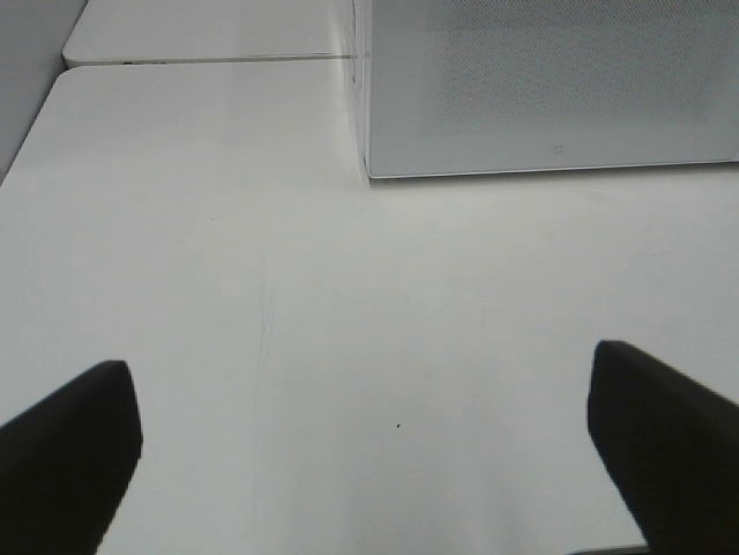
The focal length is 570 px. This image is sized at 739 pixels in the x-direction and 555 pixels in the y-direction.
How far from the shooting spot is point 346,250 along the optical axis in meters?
0.500

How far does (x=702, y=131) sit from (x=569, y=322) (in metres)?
0.234

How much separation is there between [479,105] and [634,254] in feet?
0.609

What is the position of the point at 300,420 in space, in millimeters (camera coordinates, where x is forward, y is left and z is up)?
(396, 46, -116)

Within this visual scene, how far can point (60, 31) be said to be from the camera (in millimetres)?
707

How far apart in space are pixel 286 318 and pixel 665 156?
388mm

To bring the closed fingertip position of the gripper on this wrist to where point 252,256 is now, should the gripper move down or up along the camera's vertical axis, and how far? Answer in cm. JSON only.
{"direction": "up", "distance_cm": 2.8}

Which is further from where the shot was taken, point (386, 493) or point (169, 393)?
point (169, 393)

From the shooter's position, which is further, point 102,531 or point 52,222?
point 52,222

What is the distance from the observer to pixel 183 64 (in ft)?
2.298

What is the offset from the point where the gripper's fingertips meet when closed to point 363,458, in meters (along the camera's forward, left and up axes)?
(0.257, 0.003, -0.104)

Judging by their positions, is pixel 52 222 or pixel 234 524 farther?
pixel 52 222

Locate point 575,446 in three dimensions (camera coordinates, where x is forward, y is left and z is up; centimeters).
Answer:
(38.3, -13.9, -13.0)

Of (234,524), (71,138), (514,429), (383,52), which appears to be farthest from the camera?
(71,138)

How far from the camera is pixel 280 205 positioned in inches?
21.14

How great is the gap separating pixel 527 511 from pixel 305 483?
14.0cm

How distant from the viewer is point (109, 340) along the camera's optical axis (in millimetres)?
438

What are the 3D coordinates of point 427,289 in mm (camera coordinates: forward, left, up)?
(471, -50, -31)

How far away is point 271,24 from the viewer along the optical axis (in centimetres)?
76.6

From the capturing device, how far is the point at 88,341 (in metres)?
0.437

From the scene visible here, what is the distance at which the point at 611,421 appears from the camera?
0.113 metres

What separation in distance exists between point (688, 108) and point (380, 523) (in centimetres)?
42.9

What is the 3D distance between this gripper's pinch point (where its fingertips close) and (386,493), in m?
0.271

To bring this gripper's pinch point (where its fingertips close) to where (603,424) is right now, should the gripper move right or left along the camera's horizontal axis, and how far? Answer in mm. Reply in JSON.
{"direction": "right", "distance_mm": 48}

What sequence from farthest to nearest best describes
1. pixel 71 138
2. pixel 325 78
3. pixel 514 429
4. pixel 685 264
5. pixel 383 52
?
1. pixel 325 78
2. pixel 71 138
3. pixel 685 264
4. pixel 383 52
5. pixel 514 429

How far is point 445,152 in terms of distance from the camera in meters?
0.520
